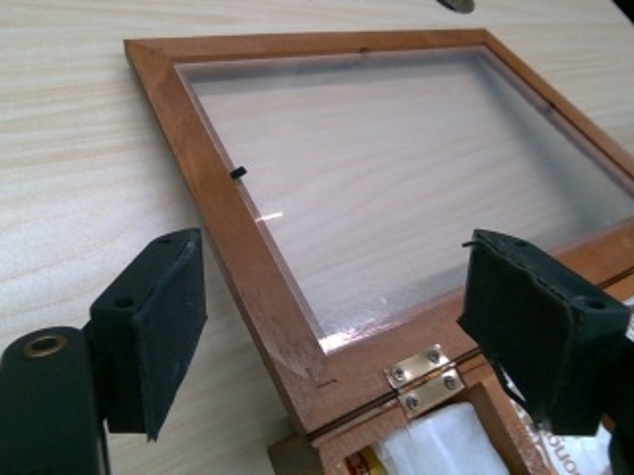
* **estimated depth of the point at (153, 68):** 19.7 cm
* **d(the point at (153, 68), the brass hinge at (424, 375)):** 17.5 cm
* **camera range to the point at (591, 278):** 18.8 cm
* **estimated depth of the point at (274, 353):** 13.1 cm
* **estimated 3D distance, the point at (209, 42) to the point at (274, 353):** 16.9 cm
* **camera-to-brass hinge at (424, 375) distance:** 13.8 cm
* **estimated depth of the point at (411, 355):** 14.2 cm
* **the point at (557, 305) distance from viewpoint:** 7.2 cm
